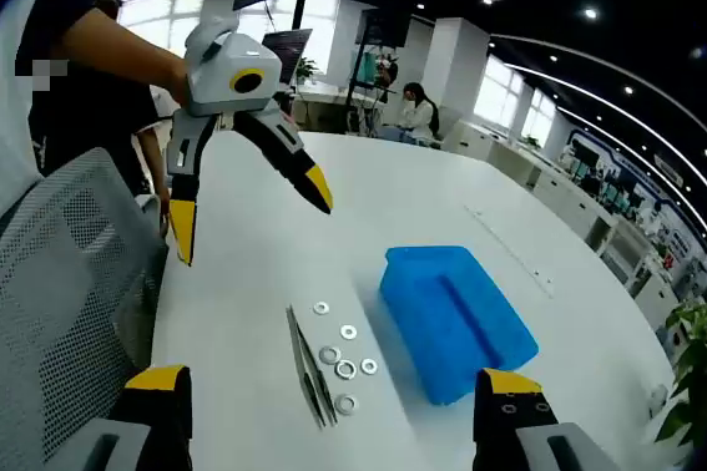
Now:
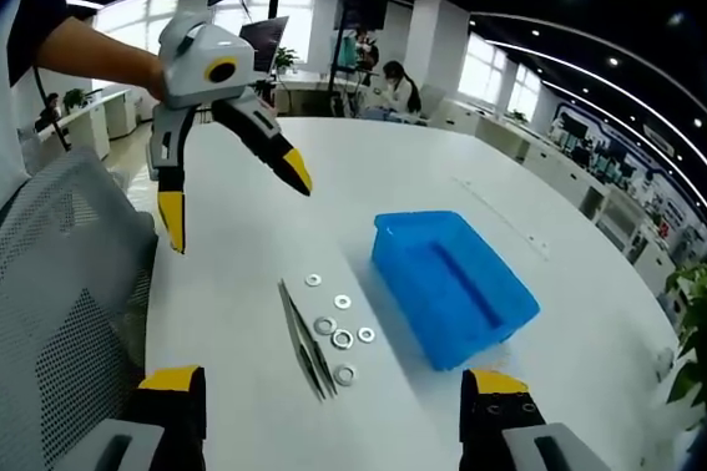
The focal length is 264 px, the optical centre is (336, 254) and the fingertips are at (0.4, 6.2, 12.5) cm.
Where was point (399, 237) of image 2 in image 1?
[409, 270]
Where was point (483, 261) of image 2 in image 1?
[488, 298]
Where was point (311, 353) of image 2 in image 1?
[314, 381]
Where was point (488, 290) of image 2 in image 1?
[490, 329]
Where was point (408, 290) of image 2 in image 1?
[413, 325]
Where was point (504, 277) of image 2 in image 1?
[507, 316]
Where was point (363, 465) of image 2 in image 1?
out of view
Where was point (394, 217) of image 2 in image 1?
[405, 250]
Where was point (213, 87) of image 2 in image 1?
[238, 98]
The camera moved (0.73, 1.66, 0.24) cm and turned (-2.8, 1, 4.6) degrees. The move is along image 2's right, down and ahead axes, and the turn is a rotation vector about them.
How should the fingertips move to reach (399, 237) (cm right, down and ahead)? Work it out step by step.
Same point in image 1: (409, 270)
Lens distortion: too large to triangulate
Estimated depth ≈ 30.0 cm
Right of the camera ≈ 7.4 cm
Down from the camera ≈ -1.9 cm
Offset = (right, down, depth) - fingertips = (7.4, -1.9, 30.0) - (0.4, 6.2, 12.5) = (7.0, -8.1, 17.5) cm
Between the fingers? no
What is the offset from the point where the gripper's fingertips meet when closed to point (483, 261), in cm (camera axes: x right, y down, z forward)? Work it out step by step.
Same point in image 1: (488, 298)
Lens distortion: too large to triangulate
Estimated depth ≈ 27.0 cm
Right of the camera ≈ 16.9 cm
Down from the camera ≈ 0.8 cm
Offset = (right, down, depth) - fingertips = (16.9, 0.8, 27.0) - (0.4, 6.2, 12.5) = (16.5, -5.4, 14.5) cm
Between the fingers? no
